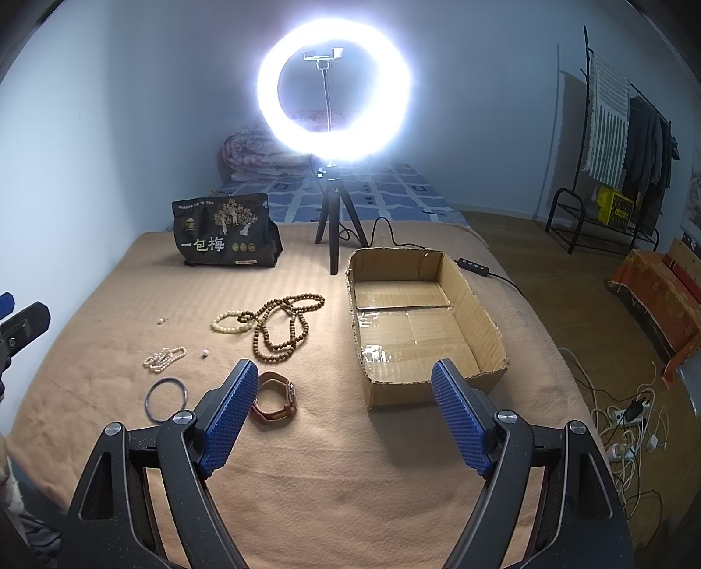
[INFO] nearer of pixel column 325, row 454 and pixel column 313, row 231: Pixel column 325, row 454.
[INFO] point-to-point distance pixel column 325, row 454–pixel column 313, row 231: 51.9cm.
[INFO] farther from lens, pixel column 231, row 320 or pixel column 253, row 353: Pixel column 231, row 320.
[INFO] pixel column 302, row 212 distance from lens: 79.2cm.
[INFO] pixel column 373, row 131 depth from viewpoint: 38.7cm.
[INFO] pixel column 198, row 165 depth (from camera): 92.0cm.
